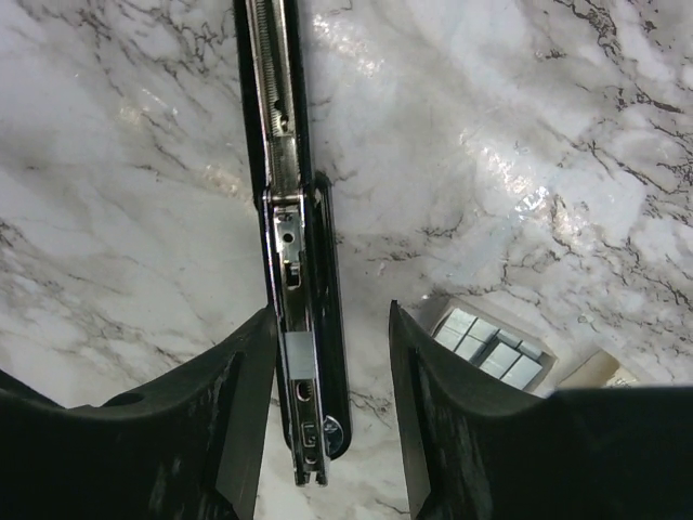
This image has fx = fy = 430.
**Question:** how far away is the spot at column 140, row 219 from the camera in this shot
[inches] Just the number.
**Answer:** 7.7

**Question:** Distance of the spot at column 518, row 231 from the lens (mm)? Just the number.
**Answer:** 192

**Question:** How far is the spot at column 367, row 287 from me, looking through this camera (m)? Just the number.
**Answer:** 0.203

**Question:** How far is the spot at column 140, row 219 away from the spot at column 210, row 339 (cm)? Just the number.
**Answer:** 6.8

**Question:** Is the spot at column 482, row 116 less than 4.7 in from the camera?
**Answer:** No.

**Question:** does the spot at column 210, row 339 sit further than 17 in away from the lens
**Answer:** No.

